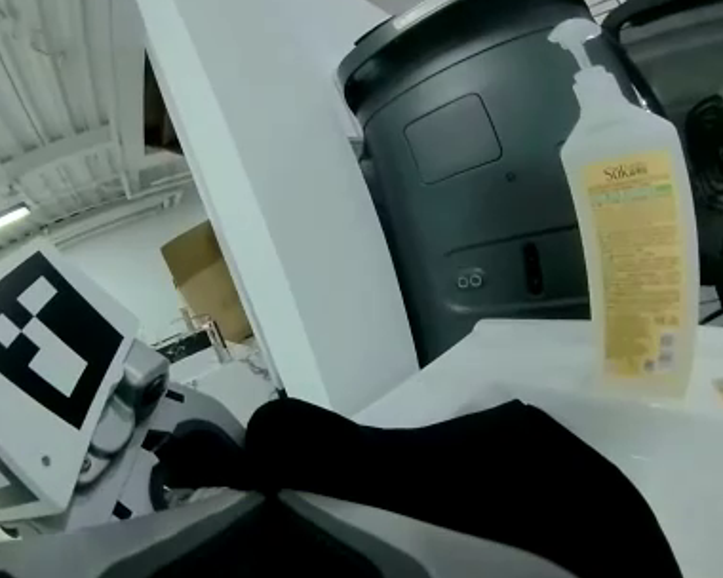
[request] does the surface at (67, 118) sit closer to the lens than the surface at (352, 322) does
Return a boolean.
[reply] false
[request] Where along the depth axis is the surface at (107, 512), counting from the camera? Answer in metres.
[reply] 0.06
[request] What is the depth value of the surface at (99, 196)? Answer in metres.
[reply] 2.64
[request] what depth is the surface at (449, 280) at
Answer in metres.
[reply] 0.60
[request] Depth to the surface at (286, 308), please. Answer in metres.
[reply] 0.50
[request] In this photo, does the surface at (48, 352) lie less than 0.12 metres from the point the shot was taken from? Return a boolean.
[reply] true
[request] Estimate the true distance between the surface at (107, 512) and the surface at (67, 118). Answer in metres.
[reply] 3.13
